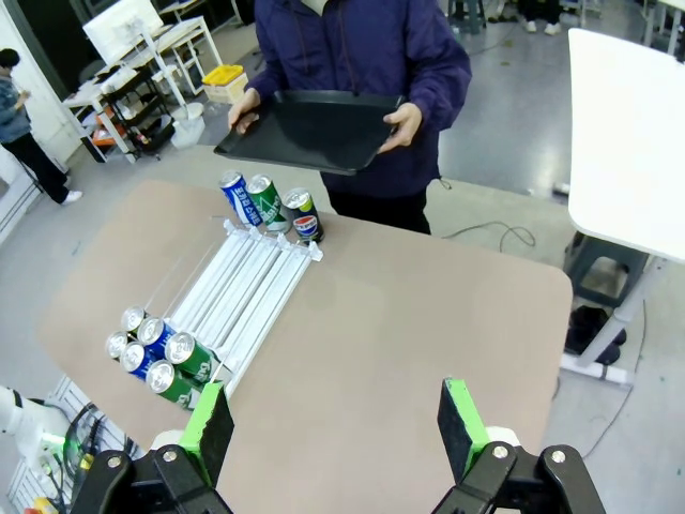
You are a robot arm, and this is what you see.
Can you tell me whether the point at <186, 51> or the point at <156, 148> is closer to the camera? the point at <156, 148>
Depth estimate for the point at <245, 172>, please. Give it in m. Estimated at 2.40 meters.
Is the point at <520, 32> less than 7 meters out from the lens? Yes
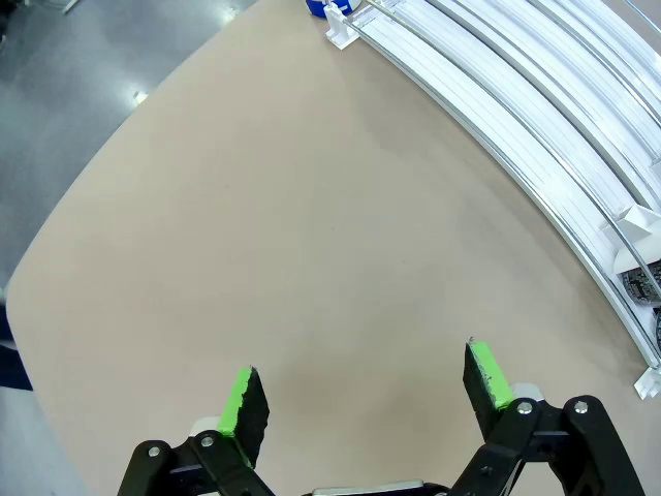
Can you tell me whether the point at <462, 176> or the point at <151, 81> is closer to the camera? the point at <462, 176>
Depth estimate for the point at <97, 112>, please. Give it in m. Estimated at 1.47 meters.
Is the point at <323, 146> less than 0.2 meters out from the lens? No
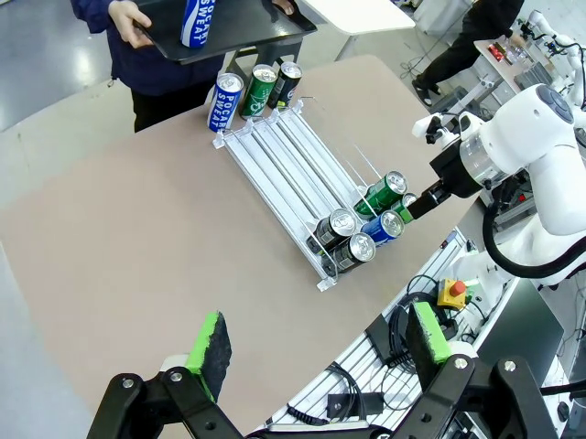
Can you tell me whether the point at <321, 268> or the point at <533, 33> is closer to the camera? the point at <321, 268>
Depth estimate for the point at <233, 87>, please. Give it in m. Estimated at 0.58 meters.
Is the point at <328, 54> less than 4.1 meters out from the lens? Yes
